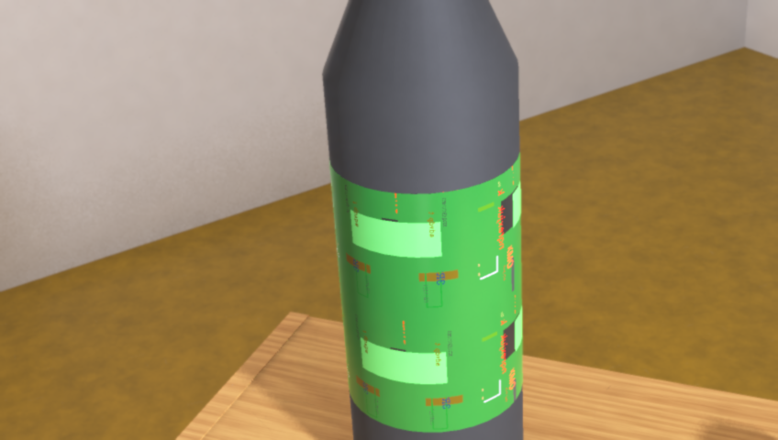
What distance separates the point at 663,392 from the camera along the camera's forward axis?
2.078 ft

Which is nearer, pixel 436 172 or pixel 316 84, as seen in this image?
pixel 436 172

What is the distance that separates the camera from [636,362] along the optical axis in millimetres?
3150

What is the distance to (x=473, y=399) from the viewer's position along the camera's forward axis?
21.50 inches

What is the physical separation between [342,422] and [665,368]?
8.508 ft

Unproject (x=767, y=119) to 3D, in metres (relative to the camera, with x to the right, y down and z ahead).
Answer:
(1.232, -0.327, 4.342)

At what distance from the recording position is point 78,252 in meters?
3.712

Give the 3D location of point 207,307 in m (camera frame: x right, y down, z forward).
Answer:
(-0.474, 0.229, 3.487)

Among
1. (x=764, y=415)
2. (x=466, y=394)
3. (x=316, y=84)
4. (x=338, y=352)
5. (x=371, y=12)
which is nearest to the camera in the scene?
(x=371, y=12)

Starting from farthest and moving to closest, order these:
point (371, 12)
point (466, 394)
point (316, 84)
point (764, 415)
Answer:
point (316, 84)
point (764, 415)
point (466, 394)
point (371, 12)

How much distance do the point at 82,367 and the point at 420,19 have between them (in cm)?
292.3

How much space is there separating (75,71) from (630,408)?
10.083 feet

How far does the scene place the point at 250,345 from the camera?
3314mm

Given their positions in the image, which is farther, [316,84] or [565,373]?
[316,84]

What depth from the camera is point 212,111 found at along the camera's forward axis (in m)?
3.784

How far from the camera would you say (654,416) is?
617mm

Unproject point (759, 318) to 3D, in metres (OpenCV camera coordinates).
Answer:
(0.913, 0.243, 3.289)

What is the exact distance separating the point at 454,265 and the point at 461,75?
0.076 m

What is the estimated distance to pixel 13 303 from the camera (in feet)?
11.683

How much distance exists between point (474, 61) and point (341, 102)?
5.2 centimetres

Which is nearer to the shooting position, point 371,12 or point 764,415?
point 371,12

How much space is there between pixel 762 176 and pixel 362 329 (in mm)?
3621

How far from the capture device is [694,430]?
606 millimetres
